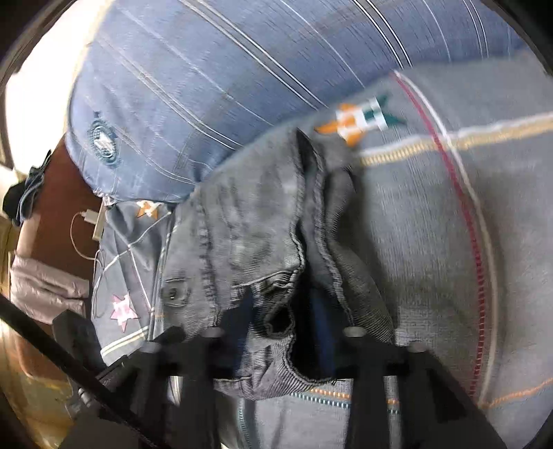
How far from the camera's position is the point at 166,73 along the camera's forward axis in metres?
0.212

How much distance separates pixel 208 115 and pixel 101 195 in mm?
542

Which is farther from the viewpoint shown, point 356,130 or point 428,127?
point 356,130

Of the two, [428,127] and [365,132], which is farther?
[365,132]

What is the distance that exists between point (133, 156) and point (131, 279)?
0.920 feet

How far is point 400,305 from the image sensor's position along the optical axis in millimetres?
117

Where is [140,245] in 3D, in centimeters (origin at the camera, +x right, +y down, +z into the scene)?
(-34.0, 1.9, 42.9)

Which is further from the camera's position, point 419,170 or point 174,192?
point 174,192

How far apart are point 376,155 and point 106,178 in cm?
62.2

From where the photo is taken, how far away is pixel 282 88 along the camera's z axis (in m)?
0.233

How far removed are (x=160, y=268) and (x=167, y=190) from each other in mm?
180

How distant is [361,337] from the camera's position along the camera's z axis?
72 mm

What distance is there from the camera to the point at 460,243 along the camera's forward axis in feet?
0.325

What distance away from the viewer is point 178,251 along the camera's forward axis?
0.729ft

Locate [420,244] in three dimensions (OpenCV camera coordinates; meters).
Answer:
(0.092, 0.005, 0.119)

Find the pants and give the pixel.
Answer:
(249,214)

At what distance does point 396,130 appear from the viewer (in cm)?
15.0

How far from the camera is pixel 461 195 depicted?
0.338 feet
